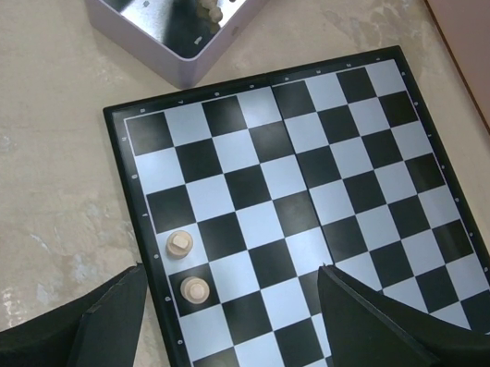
To line the gripper up with the board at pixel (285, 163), it needs to move 1.7 inches right.
Only counting the approach direction, the light tan pawn at pixel (195, 289) is forward of the fingertip plane by 2.9 inches.
Measured sideways from the fingers, the position of the light tan pawn at pixel (195, 289) is 1.1 inches left.
Projected onto the approach axis, the distance from the fingertips to the board comes to 6.7 inches.
